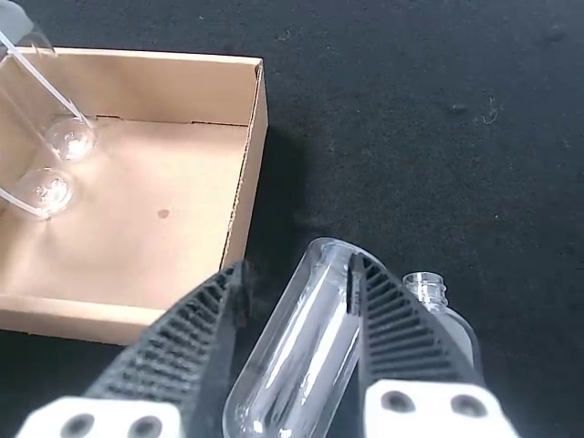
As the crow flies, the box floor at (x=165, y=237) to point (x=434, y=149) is 0.169 metres.
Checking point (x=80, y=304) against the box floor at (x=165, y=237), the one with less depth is point (x=80, y=304).
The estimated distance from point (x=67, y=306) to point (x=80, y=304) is 0.005 metres.
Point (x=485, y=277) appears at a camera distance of 0.214 metres.
